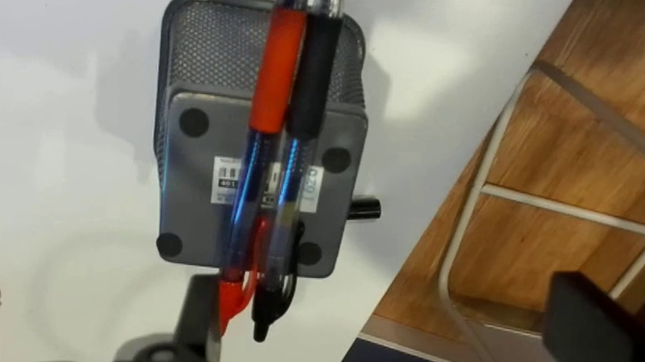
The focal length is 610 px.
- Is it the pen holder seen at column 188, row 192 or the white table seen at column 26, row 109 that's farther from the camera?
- The white table
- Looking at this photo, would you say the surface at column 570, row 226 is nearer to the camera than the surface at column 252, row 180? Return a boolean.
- False
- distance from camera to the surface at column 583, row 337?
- 5.6 inches
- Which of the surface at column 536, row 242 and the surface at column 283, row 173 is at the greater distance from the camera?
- The surface at column 536, row 242
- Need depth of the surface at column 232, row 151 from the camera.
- 8.1 inches
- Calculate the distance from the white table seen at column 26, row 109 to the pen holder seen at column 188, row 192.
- 5.8 inches
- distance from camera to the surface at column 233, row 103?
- 7.9 inches
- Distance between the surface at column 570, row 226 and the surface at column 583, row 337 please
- 48.2 inches
